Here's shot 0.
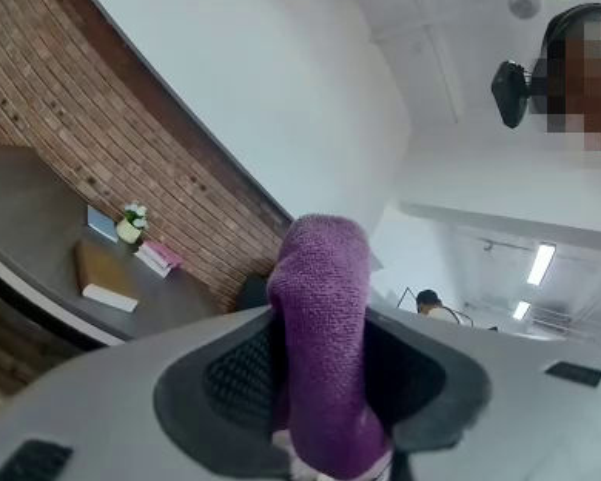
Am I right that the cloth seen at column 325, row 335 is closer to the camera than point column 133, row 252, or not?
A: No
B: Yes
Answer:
B
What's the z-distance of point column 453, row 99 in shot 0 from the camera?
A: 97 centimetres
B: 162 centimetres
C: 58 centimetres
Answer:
B
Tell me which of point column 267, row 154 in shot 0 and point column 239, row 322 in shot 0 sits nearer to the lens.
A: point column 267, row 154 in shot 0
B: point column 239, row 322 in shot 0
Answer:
B
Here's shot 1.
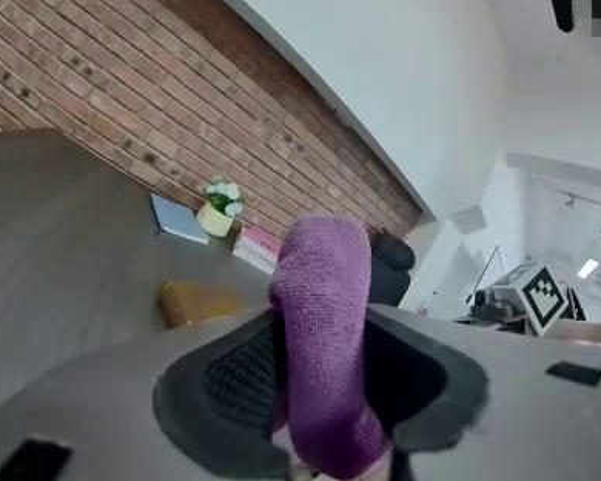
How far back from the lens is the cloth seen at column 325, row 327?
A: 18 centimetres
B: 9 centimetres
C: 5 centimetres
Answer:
B
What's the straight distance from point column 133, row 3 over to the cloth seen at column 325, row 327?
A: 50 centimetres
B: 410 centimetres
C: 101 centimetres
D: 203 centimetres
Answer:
C
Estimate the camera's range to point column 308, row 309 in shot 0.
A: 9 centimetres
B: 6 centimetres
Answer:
A
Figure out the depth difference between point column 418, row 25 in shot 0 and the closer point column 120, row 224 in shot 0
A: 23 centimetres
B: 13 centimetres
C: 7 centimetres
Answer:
A
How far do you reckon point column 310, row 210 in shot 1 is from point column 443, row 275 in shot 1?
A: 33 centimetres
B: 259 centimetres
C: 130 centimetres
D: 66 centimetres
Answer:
C
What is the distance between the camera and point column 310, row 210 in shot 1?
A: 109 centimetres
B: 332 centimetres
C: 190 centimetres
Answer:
A
